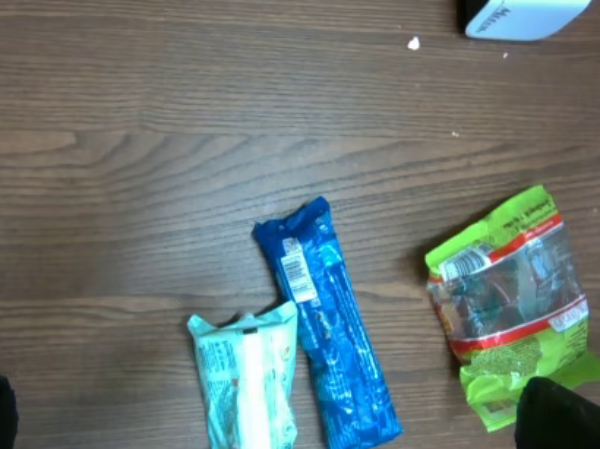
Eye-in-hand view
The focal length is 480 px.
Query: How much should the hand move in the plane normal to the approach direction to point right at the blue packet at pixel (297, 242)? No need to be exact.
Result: The gripper should go 3 cm to the right and 9 cm down.
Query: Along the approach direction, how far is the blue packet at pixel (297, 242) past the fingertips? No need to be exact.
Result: 24 cm forward.
